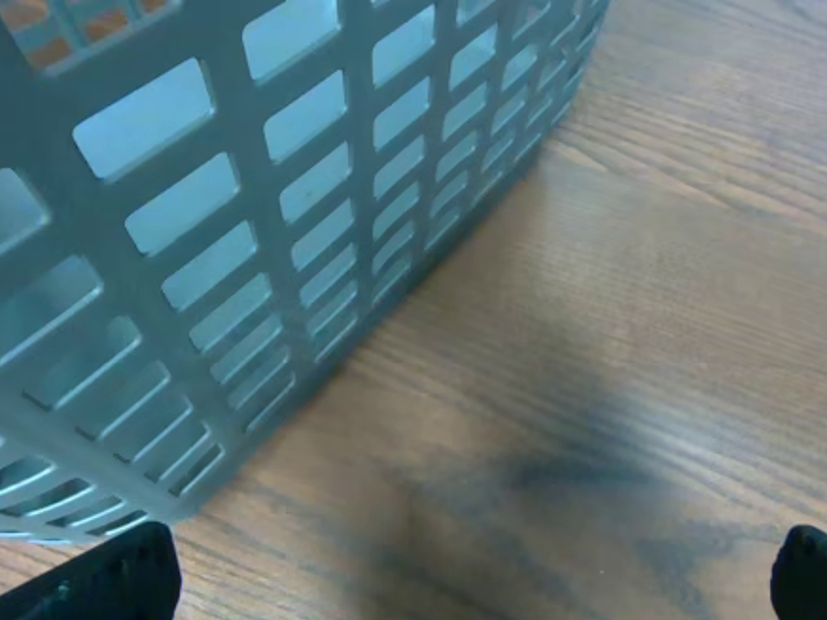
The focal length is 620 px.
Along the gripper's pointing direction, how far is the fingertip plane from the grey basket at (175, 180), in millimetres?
Approx. 52 mm.
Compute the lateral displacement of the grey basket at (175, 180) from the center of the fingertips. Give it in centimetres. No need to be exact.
Looks like 6 cm to the left.
